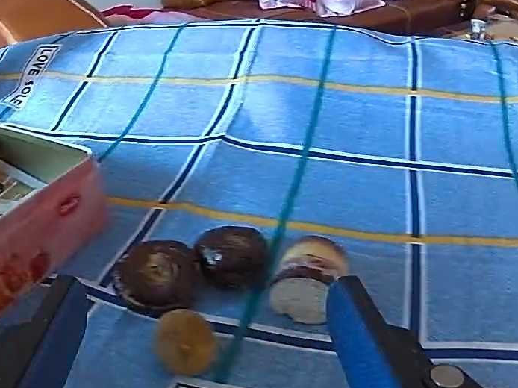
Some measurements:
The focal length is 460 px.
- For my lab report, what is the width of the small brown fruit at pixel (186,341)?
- approx. 2.5 centimetres
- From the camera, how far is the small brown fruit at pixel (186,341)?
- approx. 17.3 centimetres
